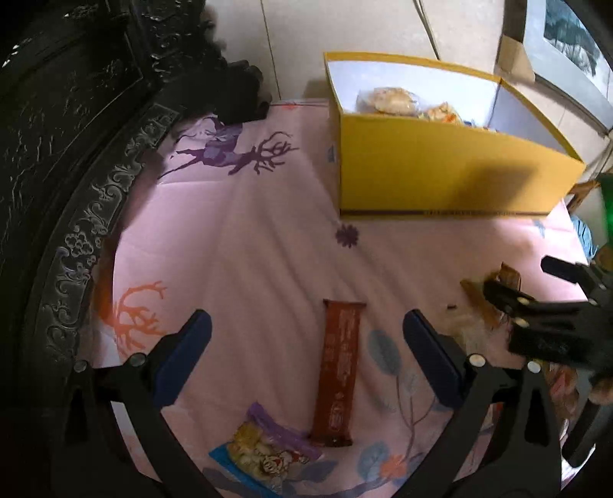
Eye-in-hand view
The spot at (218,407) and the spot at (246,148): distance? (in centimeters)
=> 34 cm or so.
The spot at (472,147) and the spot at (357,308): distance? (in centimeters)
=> 17 cm or so.
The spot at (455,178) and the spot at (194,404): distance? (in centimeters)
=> 32 cm or so.
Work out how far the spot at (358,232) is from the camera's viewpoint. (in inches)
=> Roughly 9 in from the viewpoint.
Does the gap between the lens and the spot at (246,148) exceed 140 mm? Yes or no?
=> yes
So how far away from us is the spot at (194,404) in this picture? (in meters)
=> The depth is 0.16 m.
